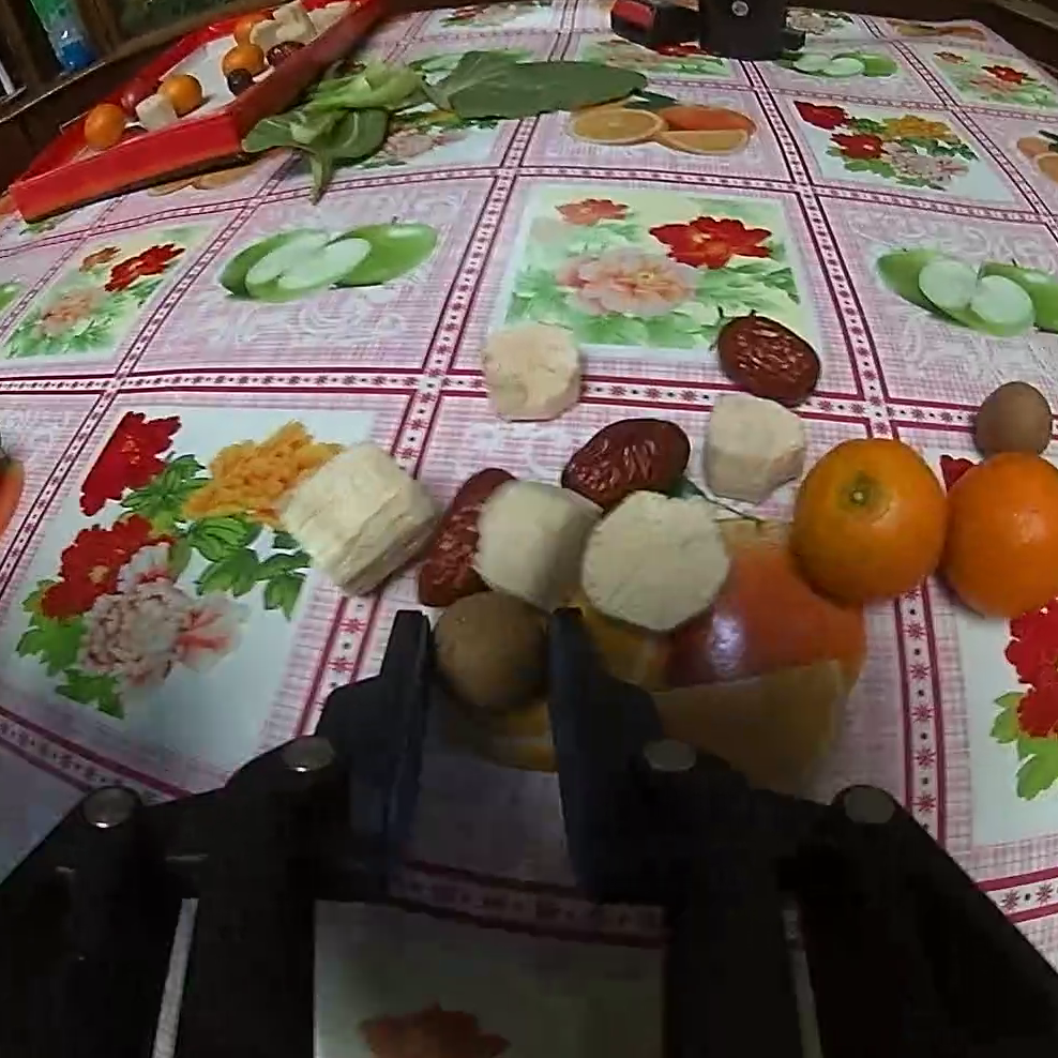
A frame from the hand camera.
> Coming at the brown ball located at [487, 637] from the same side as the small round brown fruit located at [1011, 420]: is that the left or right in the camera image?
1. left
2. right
2. right
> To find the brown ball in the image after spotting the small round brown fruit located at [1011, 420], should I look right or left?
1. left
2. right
1. left
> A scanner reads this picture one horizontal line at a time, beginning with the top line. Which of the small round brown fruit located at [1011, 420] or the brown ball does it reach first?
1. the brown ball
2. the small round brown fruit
2. the small round brown fruit
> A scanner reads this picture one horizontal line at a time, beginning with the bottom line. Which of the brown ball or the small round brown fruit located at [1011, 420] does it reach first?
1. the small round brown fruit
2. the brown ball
2. the brown ball
